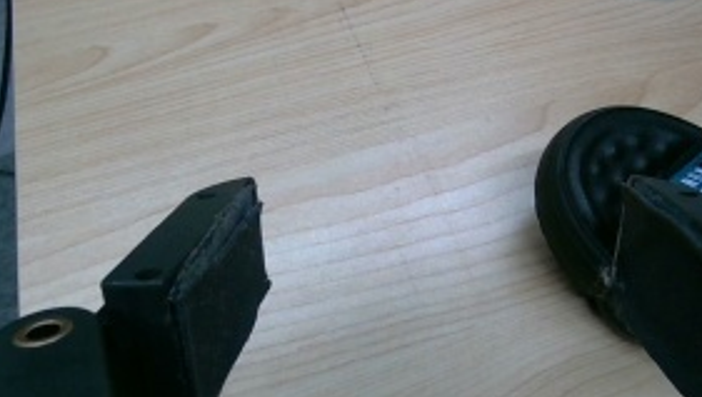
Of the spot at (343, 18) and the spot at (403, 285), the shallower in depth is the spot at (403, 285).
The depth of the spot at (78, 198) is 22.6 cm.
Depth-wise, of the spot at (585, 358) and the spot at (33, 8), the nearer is the spot at (585, 358).
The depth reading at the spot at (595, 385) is 17.4 cm.
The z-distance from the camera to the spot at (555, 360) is 18.0 cm.
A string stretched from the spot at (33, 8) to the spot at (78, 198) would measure 12.0 cm.
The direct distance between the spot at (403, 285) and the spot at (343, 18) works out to 14.4 cm.
